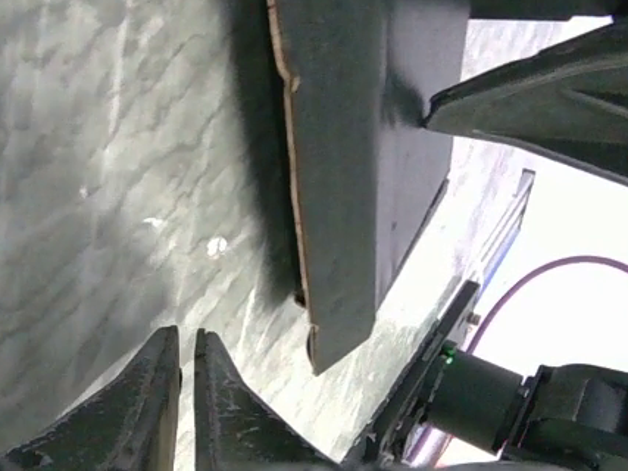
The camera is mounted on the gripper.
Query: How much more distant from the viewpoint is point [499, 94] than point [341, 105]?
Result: 5.0 centimeters
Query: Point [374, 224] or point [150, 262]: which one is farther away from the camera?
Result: point [374, 224]
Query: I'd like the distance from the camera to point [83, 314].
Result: 12.8 centimeters
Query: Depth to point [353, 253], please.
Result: 17.4 centimeters
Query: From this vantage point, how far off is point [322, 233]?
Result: 16.0 centimeters
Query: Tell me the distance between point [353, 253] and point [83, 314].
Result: 7.5 centimeters
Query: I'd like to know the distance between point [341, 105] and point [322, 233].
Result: 3.4 centimeters
